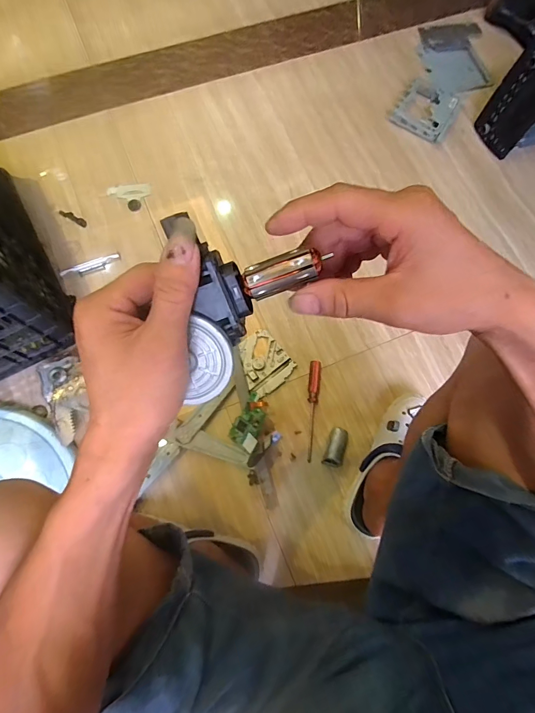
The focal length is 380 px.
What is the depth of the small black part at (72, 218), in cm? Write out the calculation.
Endpoints: (59, 210), (87, 226)
True size ≈ 7.2 cm
Apparent size = √((87 - 59)² + (226 - 210)²) = 32 px
Distance from the camera = focal length · true size / apparent size = 380 · 7.2 / 32 = 85.5 cm
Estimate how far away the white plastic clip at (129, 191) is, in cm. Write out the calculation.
Endpoints: (107, 194), (151, 191)
True size ≈ 10.2 cm
Apparent size = √((151 - 107)² + (194 - 191)²) = 44 px
Distance from the camera = focal length · true size / apparent size = 380 · 10.2 / 44 = 88.1 cm
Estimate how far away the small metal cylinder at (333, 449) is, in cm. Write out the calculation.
Endpoints: (341, 428), (330, 466)
True size ≈ 7.8 cm
Apparent size = √((341 - 330)² + (466 - 428)²) = 40 px
Distance from the camera = focal length · true size / apparent size = 380 · 7.8 / 40 = 74.1 cm
